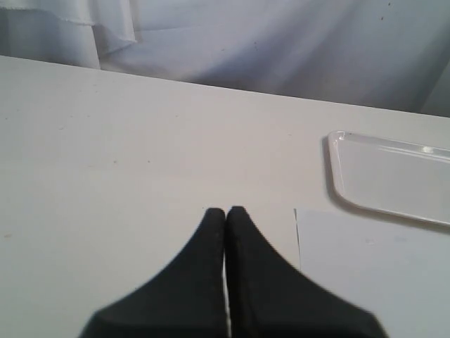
Query: What's the left-right separation from the fingertips to the paper near <366, 275>?
Result: 14.2 centimeters to the right
Query: Give me the range from the camera to the paper near <366, 275>.
Result: 35.1 centimeters
